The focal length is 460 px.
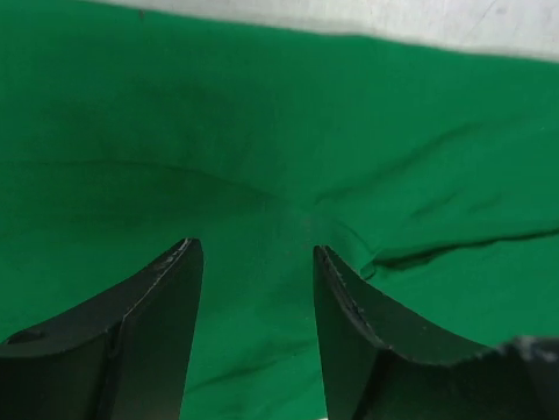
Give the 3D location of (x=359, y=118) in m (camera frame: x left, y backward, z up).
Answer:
(-0.034, -0.195, 0.039)

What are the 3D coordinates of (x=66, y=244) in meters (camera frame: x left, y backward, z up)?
(0.078, -0.167, -0.013)

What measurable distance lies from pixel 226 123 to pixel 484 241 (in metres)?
0.183

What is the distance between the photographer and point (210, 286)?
0.658ft

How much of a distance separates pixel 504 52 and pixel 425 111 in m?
0.051

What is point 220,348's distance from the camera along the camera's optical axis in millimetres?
216

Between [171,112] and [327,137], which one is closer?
[171,112]

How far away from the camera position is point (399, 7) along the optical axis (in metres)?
0.184

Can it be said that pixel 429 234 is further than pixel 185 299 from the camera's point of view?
Yes

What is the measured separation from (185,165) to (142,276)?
0.231ft

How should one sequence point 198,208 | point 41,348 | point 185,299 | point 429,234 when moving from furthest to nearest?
1. point 429,234
2. point 198,208
3. point 185,299
4. point 41,348

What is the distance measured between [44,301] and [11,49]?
9.3 cm

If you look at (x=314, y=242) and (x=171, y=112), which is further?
(x=314, y=242)

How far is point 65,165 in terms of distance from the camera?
0.504ft

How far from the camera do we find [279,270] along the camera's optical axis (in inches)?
8.35

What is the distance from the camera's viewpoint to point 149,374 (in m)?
0.092

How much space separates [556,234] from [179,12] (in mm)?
274

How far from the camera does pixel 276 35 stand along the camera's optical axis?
0.164 meters

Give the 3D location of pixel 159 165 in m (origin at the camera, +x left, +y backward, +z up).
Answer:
(0.044, -0.168, 0.016)

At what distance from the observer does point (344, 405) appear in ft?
0.288

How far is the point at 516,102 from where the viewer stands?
0.767 ft

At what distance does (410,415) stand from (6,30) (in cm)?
14.3

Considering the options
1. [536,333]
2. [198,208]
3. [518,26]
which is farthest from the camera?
[536,333]
